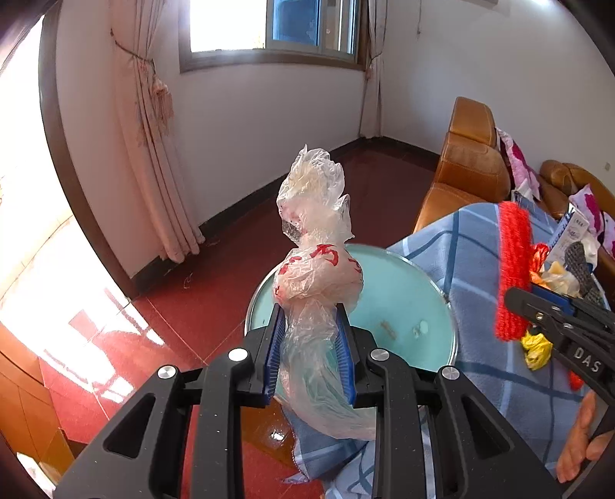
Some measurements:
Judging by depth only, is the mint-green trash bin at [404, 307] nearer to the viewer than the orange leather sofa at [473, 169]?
Yes
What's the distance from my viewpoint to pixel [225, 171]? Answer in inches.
43.5 inches
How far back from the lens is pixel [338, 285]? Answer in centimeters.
10.8 centimeters
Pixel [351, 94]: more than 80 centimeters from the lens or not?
Yes
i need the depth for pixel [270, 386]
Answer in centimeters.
6.8 centimeters
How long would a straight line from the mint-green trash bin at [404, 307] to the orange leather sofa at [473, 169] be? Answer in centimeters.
100.6 centimeters
